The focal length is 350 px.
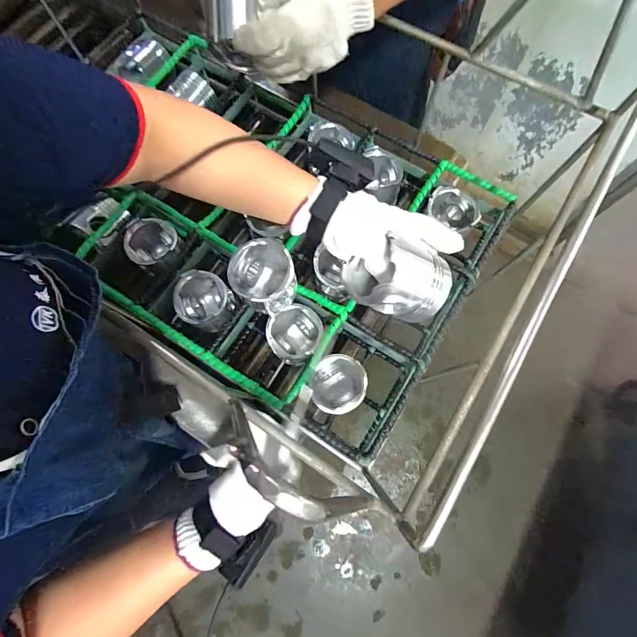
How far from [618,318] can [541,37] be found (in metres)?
1.12

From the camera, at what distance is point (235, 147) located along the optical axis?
12.64 inches

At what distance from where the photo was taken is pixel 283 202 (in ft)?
1.16

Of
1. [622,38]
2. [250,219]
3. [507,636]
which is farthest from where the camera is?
[507,636]

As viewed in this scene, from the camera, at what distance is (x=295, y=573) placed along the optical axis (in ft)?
3.57

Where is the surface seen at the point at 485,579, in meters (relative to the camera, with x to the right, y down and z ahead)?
(0.522, 0.816, 1.084)

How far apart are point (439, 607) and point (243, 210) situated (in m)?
1.31

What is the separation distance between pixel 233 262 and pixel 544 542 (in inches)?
51.11

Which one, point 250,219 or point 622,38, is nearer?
point 250,219

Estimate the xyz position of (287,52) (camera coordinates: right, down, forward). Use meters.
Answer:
(-0.034, -0.298, 0.387)

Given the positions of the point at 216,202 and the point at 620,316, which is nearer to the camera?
the point at 216,202

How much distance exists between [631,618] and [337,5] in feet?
4.58

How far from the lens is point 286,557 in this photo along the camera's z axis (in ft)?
3.58

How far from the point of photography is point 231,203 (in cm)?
36.0

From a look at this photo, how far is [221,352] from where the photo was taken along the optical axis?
0.52 metres

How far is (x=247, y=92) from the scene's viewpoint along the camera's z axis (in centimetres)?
69.7

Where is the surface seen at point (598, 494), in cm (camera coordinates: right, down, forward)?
(87.2, 54.7, 107.9)

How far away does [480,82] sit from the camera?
956 mm

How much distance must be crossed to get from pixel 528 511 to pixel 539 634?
33.3cm

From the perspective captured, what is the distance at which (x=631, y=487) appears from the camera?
3.393 feet

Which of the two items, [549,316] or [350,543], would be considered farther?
[549,316]

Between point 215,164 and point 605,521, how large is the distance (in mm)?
1396

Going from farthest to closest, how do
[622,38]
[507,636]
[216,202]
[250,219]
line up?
1. [507,636]
2. [622,38]
3. [250,219]
4. [216,202]
